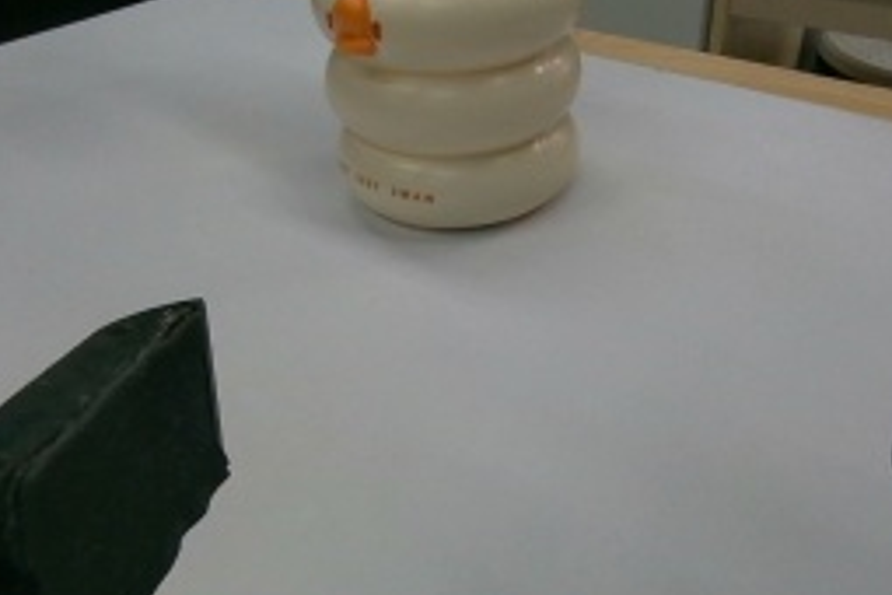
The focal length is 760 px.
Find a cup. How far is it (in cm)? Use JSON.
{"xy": [456, 75], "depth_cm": 26.8}
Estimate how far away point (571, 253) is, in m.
0.291
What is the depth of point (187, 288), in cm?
28.1
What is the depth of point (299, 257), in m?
0.296
